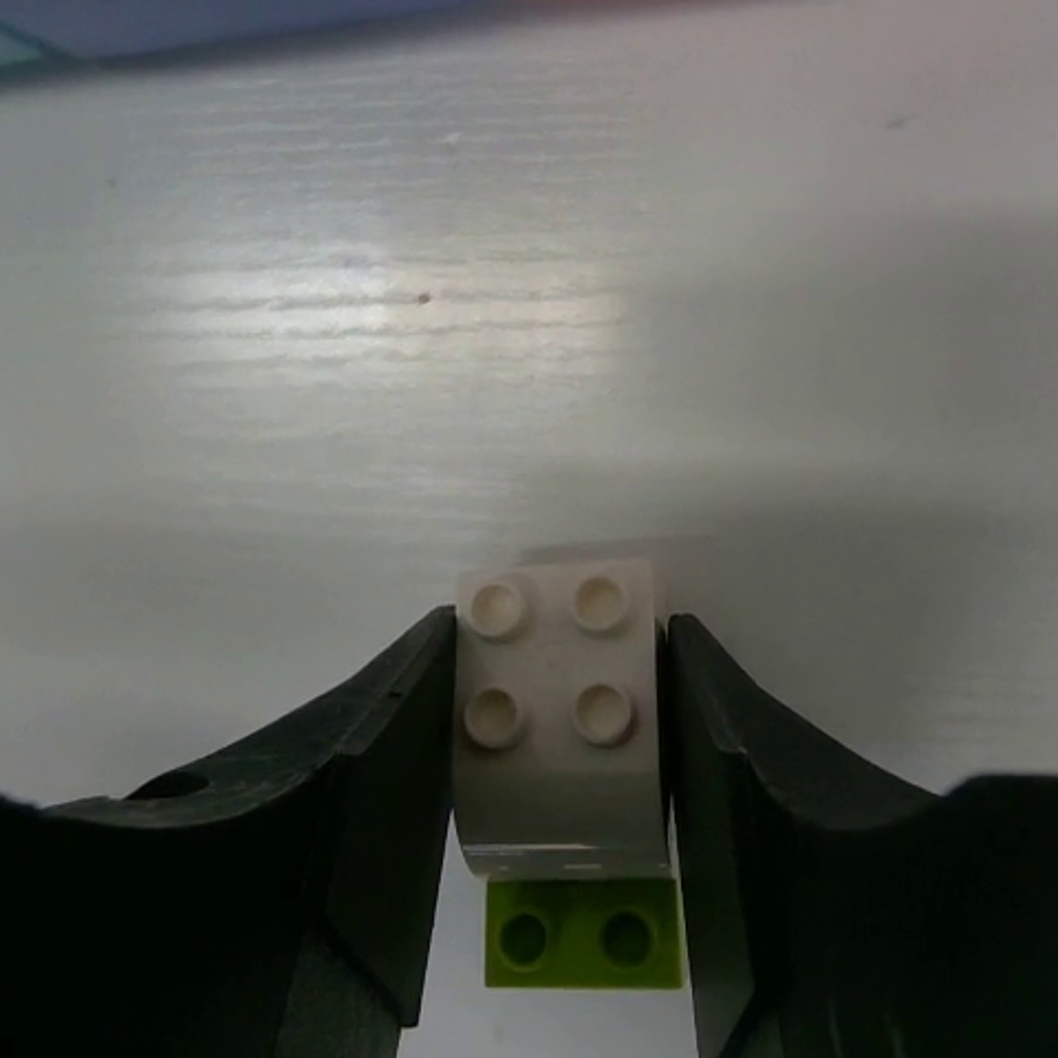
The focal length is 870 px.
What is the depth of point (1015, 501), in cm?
14.8
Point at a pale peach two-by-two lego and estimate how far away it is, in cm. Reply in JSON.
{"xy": [558, 728], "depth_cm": 12.7}
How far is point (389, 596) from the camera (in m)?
0.163
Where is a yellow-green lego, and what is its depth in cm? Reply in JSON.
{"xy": [580, 935], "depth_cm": 13.3}
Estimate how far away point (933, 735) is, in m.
0.158
